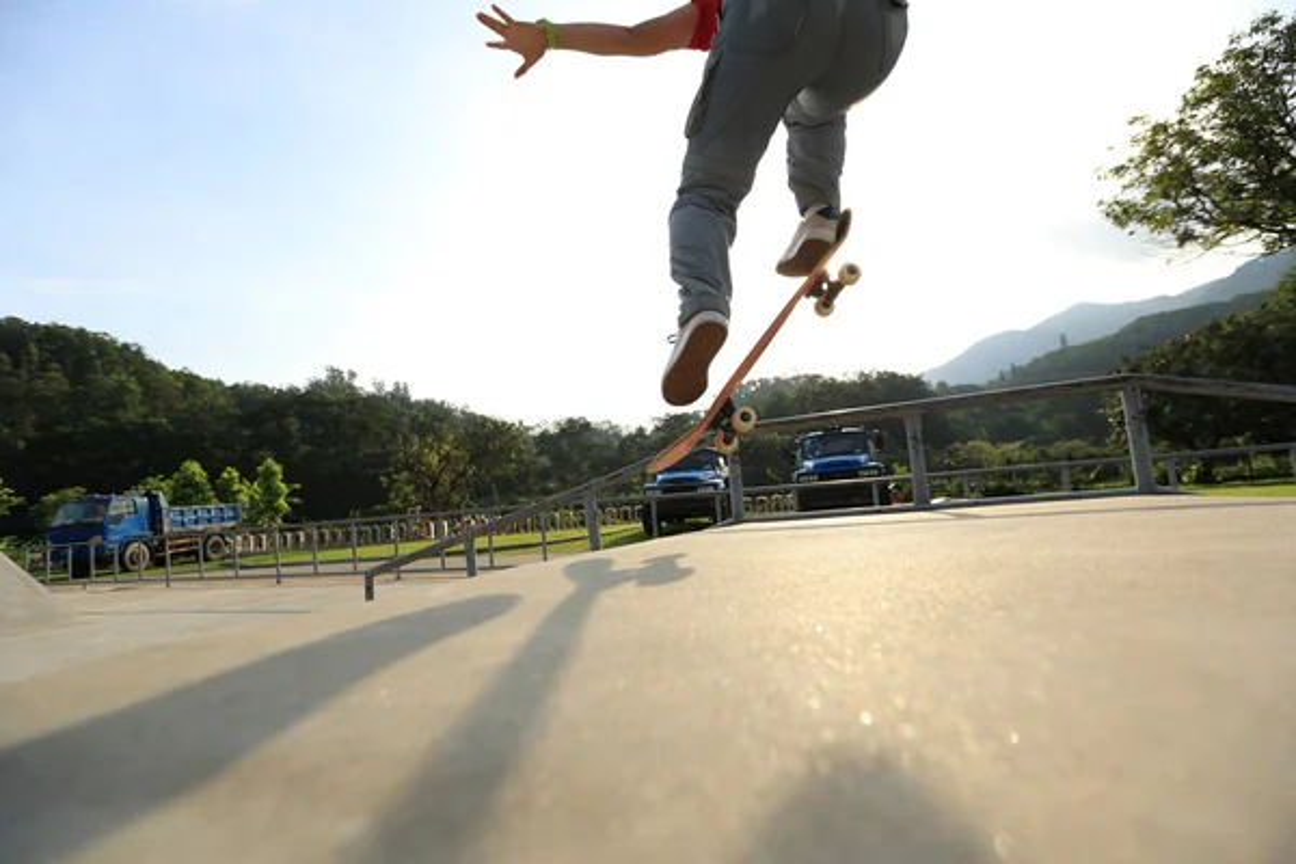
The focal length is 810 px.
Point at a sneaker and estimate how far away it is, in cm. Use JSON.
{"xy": [692, 357], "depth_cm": 161.6}
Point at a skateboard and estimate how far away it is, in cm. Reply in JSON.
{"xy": [724, 402], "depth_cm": 208.5}
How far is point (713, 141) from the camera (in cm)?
150.0
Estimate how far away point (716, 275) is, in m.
1.568
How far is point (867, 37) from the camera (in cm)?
150.4
